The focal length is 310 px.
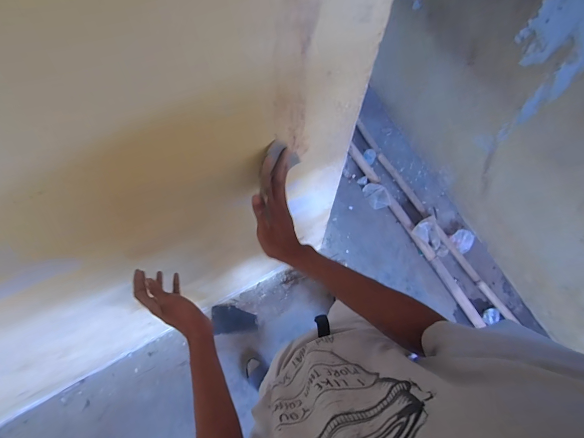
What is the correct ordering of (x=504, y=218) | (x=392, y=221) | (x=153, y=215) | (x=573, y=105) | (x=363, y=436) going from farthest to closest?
(x=392, y=221) > (x=504, y=218) > (x=573, y=105) > (x=153, y=215) > (x=363, y=436)

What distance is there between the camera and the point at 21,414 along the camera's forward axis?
1465 mm

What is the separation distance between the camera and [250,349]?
1576mm

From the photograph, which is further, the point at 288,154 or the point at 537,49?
the point at 537,49

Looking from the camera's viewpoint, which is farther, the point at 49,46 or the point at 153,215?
the point at 153,215

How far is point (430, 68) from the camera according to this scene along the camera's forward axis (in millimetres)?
1384

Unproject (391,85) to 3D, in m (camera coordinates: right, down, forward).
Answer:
(0.516, -0.693, 1.625)

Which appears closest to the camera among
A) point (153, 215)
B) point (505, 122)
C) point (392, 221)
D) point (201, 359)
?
point (201, 359)

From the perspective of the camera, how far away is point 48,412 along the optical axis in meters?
1.483

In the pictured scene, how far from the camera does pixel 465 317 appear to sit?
1.577 m

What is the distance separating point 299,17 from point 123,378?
1.774 meters

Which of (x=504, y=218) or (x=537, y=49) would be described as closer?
(x=537, y=49)

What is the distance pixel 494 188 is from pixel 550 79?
1.899ft

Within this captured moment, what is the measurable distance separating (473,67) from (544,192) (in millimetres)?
553

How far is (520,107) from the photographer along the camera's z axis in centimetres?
110.9

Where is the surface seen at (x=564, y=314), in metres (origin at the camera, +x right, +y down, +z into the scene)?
(1.203, 0.423, 1.387)

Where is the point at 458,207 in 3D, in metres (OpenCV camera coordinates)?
(0.900, -0.064, 1.698)

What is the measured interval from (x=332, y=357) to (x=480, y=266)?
154.8cm

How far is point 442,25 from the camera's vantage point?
1.238 metres

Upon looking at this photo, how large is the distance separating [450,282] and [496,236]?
318 mm

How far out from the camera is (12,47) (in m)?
0.579

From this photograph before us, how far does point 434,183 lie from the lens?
174.8 centimetres

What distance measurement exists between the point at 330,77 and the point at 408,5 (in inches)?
48.06
